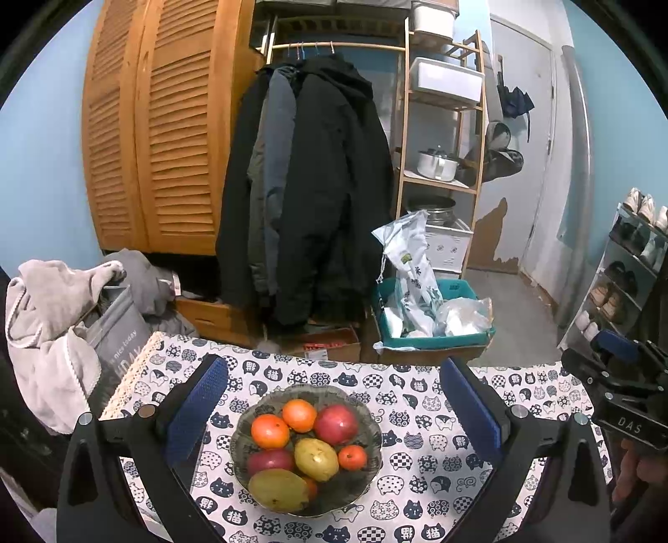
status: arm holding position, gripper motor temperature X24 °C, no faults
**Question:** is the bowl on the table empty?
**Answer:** no, it has fruit in it

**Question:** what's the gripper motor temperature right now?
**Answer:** X24 °C

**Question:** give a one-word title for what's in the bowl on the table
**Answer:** fruit

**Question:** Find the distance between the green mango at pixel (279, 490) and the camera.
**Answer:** Approximately 22.8 cm

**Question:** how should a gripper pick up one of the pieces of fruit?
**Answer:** gently, so it doesn't bruise

